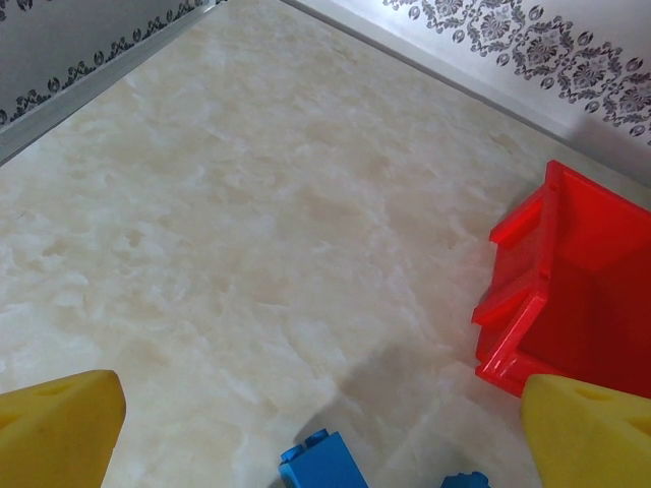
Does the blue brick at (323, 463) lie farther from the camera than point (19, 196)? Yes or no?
no
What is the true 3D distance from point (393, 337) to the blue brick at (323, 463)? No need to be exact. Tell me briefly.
It's about 109 mm.
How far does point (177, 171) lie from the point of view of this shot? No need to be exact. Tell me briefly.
Around 317 mm.
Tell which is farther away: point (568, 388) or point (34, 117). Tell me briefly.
Probably point (34, 117).
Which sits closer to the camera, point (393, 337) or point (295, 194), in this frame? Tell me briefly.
Closer: point (393, 337)
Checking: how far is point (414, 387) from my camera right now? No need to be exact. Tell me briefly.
Depth: 274 mm.
